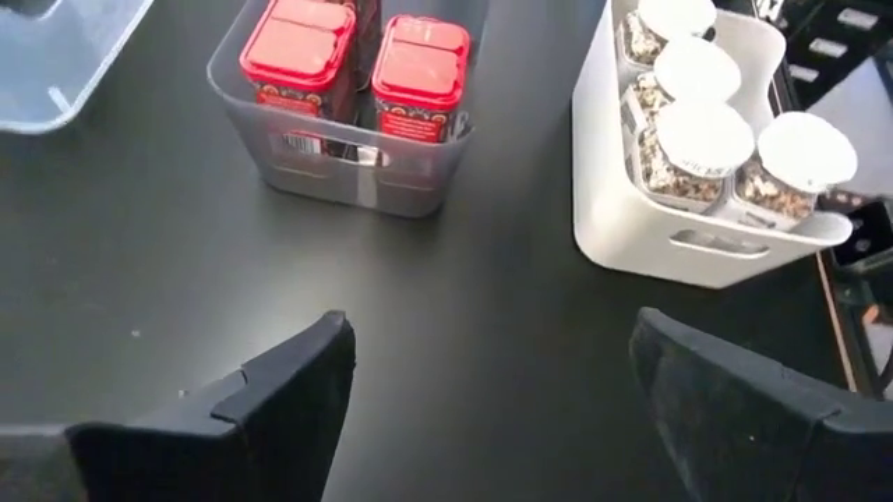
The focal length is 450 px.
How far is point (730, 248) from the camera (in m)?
0.259
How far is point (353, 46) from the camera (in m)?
0.266
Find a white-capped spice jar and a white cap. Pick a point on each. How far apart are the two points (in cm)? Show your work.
White-capped spice jar: pixel (689, 151), depth ~ 22.1 cm
White cap: pixel (807, 152), depth ~ 23.0 cm
Offset in the image plane ~ 6.6 cm
Depth offset = 23.0 - 22.1 = 0.9 cm
Distance = sqrt(offset in the image plane**2 + depth offset**2) = sqrt(6.6**2 + 0.9**2) = 6.7 cm
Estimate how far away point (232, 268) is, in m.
0.264
